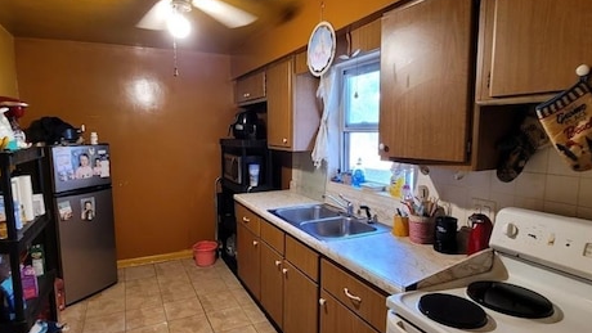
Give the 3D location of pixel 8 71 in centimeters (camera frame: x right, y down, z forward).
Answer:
(-244, -81, 262)

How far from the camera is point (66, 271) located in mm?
2566

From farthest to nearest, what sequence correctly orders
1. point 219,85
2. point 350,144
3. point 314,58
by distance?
point 219,85
point 350,144
point 314,58

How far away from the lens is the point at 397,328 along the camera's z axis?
115 centimetres

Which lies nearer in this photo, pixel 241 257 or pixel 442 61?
pixel 442 61

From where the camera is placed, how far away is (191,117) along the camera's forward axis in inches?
141

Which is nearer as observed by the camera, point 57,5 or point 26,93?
point 57,5

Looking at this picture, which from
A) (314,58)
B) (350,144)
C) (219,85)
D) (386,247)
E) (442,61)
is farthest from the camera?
(219,85)

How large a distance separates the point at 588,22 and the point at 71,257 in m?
3.33

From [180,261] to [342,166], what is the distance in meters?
2.15

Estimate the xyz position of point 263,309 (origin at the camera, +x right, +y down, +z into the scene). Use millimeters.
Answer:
(-271, 1127, 2598)

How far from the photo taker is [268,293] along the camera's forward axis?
2.41m

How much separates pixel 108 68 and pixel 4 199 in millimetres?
2089

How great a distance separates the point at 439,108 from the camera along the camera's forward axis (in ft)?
4.69

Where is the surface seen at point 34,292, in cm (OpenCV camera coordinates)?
(-157, 76, 185)

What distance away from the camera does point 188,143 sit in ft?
11.8

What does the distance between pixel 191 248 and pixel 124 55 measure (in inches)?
85.7

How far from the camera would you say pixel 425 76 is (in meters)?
1.47

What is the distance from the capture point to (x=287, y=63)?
262cm

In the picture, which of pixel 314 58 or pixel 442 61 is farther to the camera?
pixel 314 58

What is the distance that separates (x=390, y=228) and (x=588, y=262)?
0.96m

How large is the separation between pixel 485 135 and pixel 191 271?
2.91 meters

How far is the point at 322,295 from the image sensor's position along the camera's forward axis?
1.74 m
